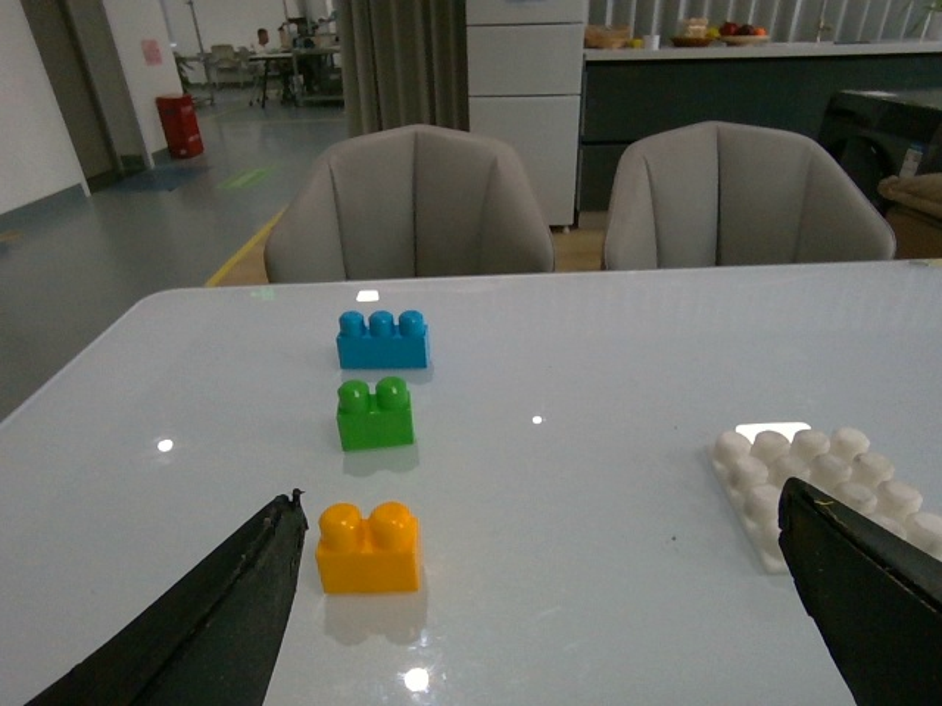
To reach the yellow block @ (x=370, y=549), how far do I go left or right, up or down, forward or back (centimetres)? 7.2 centimeters left, 21.7 centimeters down, 18.3 centimeters forward
